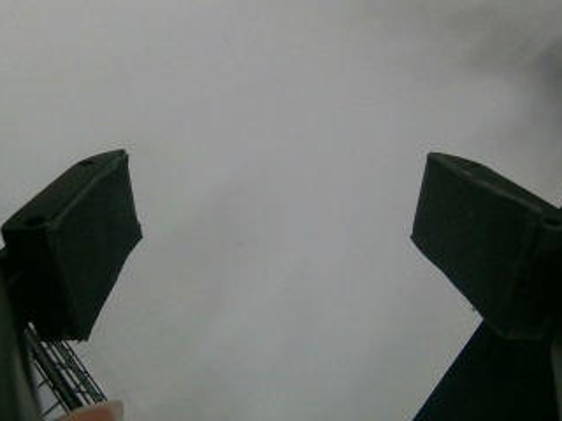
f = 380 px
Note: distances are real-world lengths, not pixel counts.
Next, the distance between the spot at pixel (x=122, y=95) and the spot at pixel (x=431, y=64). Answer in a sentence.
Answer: The Euclidean distance from the spot at pixel (x=122, y=95) to the spot at pixel (x=431, y=64) measures 27.3 cm.
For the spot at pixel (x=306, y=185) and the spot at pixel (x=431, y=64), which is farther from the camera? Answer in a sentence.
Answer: Measured from the camera, the farther of the spot at pixel (x=306, y=185) and the spot at pixel (x=431, y=64) is the spot at pixel (x=431, y=64).
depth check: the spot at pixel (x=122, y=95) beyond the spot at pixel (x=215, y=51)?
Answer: No
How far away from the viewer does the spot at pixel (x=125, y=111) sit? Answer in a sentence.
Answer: From where the picture was taken, the spot at pixel (x=125, y=111) is about 26.0 cm away.
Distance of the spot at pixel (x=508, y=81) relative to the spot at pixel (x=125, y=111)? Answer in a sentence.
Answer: The Euclidean distance from the spot at pixel (x=125, y=111) to the spot at pixel (x=508, y=81) measures 34.6 cm.
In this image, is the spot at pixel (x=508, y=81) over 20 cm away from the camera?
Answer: Yes
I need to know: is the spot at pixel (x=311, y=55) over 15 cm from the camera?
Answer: Yes
